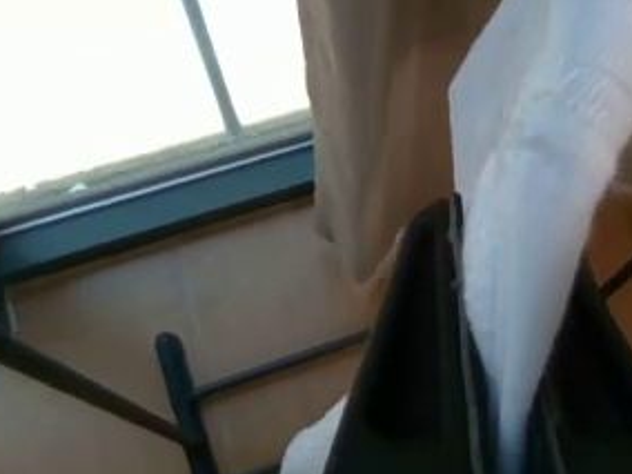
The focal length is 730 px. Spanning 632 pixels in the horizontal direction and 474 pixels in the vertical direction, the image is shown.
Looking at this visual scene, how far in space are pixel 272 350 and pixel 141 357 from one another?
23.0 centimetres

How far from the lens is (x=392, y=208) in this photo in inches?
45.91

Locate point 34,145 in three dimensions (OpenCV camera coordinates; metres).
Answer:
(-0.454, -0.149, 1.276)

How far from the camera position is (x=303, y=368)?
1325mm

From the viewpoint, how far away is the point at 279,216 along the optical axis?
1448mm

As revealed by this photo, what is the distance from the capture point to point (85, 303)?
139.3 cm

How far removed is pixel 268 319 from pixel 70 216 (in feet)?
1.339

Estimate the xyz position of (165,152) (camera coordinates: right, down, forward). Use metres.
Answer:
(-0.272, -0.157, 1.413)

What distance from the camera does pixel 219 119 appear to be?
53.85 inches

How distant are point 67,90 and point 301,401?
0.635m

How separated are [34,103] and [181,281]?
40.2cm

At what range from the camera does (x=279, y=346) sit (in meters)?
1.344

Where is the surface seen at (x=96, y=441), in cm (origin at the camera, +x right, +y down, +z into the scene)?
(-36.5, 34.8, 129.2)

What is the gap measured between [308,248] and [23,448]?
1.943 ft

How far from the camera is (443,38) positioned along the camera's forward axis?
0.815 metres

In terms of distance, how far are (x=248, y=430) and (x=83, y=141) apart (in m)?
0.570

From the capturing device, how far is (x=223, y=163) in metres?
1.441

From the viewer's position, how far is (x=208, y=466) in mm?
1246
